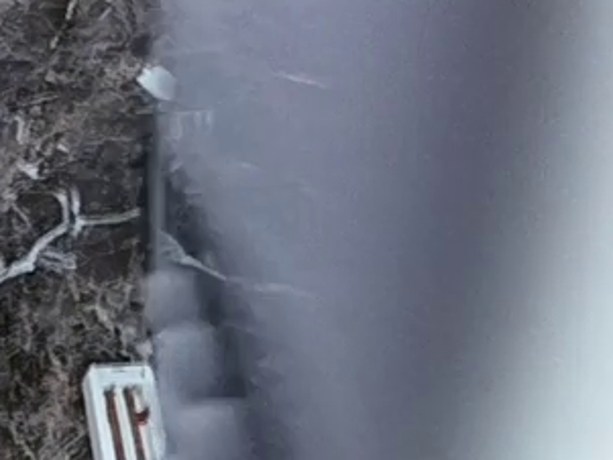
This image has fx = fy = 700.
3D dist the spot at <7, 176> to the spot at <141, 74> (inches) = 6
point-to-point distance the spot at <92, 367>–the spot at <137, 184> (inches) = 6
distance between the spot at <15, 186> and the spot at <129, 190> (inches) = 3
